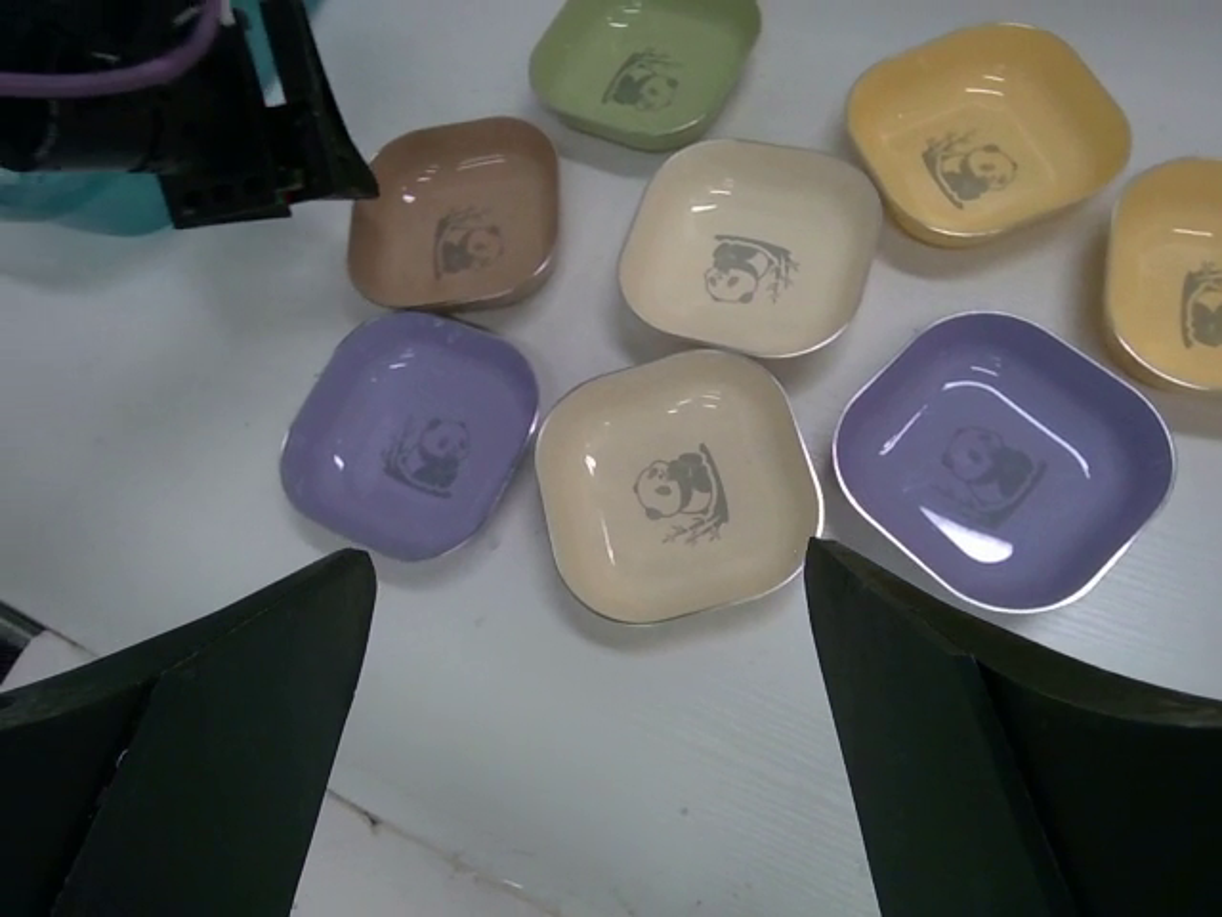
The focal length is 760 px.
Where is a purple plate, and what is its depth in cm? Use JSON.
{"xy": [995, 449], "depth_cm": 40.9}
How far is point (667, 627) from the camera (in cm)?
40.9
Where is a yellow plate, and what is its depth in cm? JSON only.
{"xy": [986, 128], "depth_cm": 47.7}
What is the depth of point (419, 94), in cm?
57.2
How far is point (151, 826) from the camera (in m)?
0.078
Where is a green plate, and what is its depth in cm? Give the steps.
Position in the image: (638, 75)
Endpoints: (531, 75), (739, 75)
Span in the image = 739 - 531 = 208 px
True span ≈ 14.5 cm
Depth = focal length * true span / span in the image = 760 * 14.5 / 208 = 53.0 cm
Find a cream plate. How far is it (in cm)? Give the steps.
Position in the image: (676, 476)
Endpoints: (549, 523), (804, 450)
Span in the image = sqrt((804 - 549)^2 + (523 - 450)^2) = 265 px
True span ≈ 14.4 cm
Depth = focal length * true span / span in the image = 760 * 14.4 / 265 = 41.3 cm
